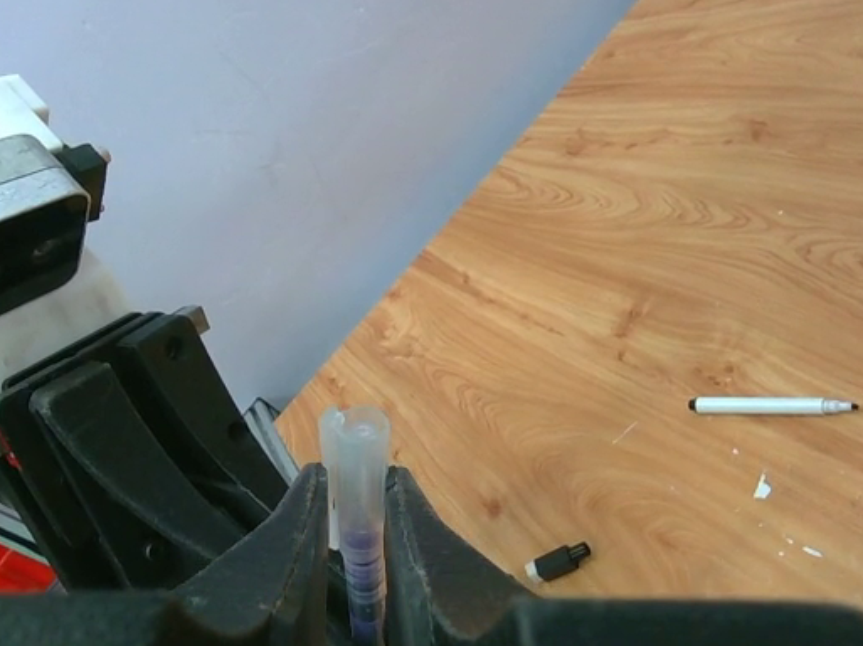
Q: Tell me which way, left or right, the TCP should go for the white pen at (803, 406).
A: Right, judging by the image.
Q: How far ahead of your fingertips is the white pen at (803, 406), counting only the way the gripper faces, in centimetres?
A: The white pen at (803, 406) is 14.0 centimetres ahead.
